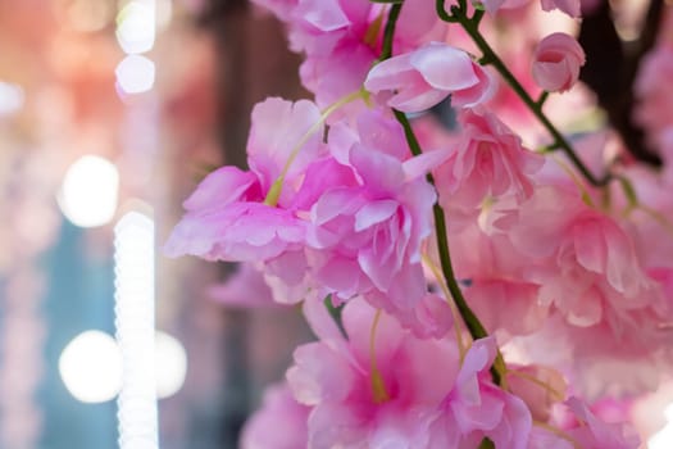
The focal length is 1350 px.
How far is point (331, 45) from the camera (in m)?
0.485
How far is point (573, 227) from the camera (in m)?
0.515
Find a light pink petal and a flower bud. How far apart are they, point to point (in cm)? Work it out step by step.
Light pink petal: at (282, 137), depth: about 46.6 cm
Flower bud: at (558, 62), depth: about 46.2 cm
Offset in the image plane: about 9.8 cm
Depth offset = 46.6 - 46.2 = 0.4 cm
Total distance = sqrt(offset in the image plane^2 + depth offset^2) = sqrt(9.8^2 + 0.4^2) = 9.8 cm
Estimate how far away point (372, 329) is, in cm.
49.7
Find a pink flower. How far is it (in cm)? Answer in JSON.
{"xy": [373, 231], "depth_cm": 43.3}
